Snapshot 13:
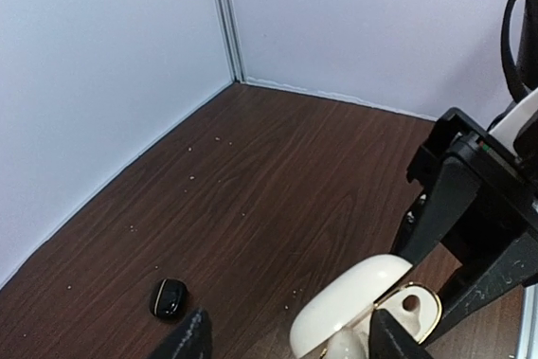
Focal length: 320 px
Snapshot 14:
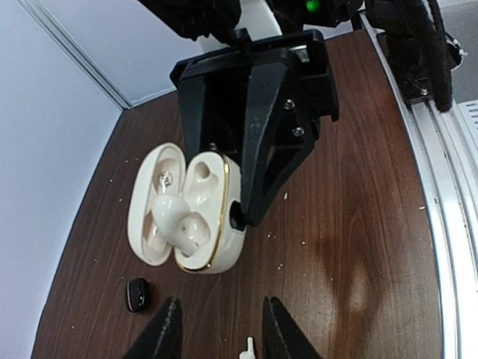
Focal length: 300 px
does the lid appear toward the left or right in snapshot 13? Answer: right
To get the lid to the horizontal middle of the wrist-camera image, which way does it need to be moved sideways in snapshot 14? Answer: right
